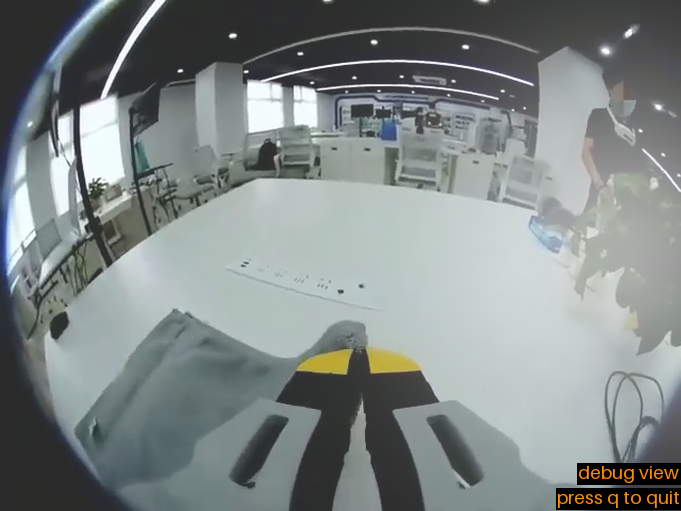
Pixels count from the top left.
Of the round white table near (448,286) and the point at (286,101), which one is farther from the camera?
The point at (286,101)
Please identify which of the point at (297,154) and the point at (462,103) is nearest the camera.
The point at (297,154)
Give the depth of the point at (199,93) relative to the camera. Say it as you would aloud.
Nine feet
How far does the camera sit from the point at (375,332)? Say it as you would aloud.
One foot
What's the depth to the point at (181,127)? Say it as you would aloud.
Ten feet
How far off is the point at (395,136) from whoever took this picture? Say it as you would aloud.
Ten feet
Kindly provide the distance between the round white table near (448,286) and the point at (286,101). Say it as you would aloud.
Twenty-two feet
